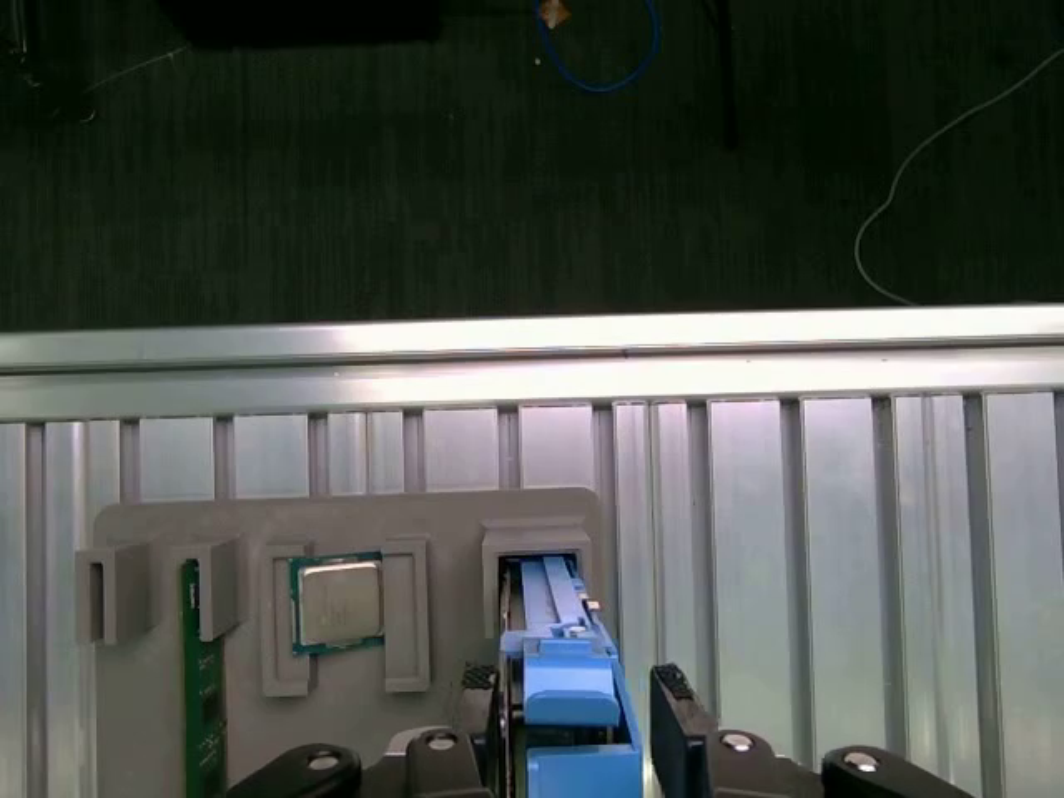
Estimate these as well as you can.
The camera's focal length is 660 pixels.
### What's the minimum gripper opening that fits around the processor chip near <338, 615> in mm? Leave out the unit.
33

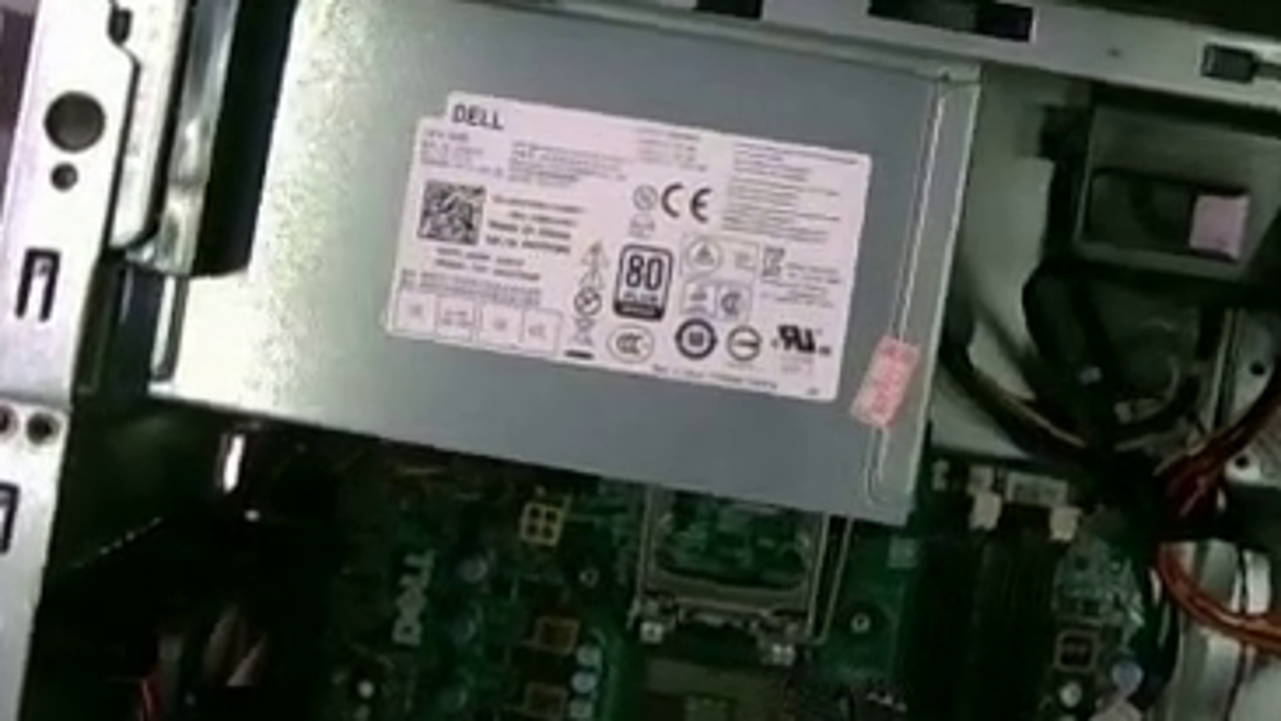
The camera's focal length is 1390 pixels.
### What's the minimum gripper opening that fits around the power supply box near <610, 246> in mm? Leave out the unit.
76

